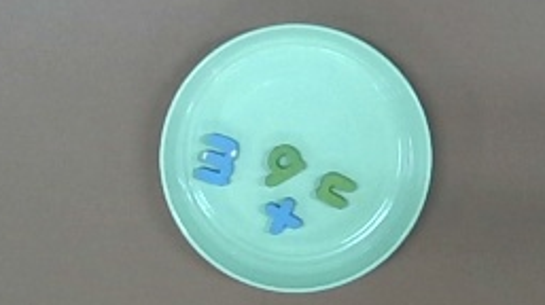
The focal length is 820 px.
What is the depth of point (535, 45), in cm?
62.7
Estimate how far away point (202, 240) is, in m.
0.617
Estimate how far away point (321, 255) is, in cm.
62.7
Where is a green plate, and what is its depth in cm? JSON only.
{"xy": [295, 134], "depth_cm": 62.5}
